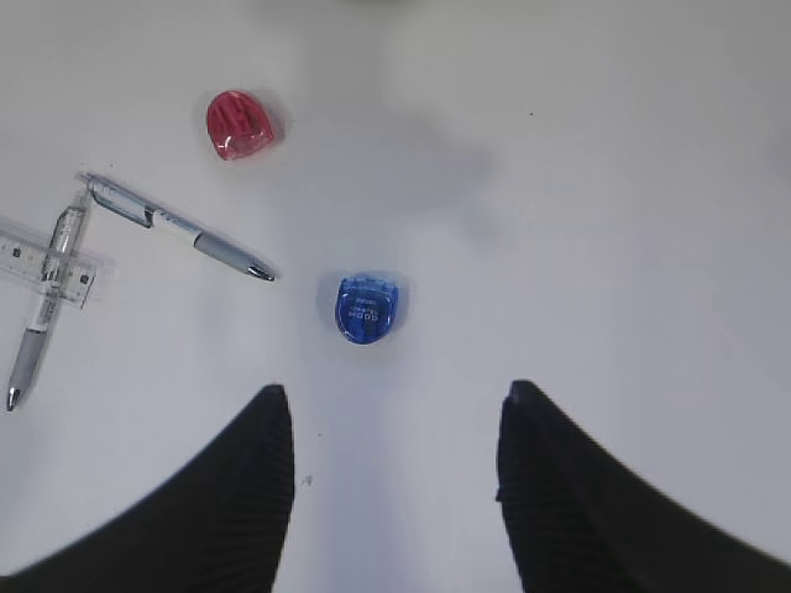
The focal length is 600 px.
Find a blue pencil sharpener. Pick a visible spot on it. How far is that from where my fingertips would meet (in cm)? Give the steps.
Where the fingertips would meet: pixel (392, 399), depth ≈ 12.1 cm
Blue pencil sharpener: pixel (368, 308), depth ≈ 37.1 cm
Forward = object depth - fingertip depth = 37.1 - 12.1 = 25.0 cm
Right of the fingertips ≈ -1.7 cm
Down from the fingertips ≈ -0.4 cm
Straight-line distance = √(forward² + right² + down²) = √(25.0² + (-1.7)² + (-0.4)²) = 25.1 cm
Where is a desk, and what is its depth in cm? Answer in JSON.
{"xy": [618, 222], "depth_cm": 37.9}
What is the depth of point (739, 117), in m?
0.376
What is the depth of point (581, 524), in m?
0.074
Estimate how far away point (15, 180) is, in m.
0.415
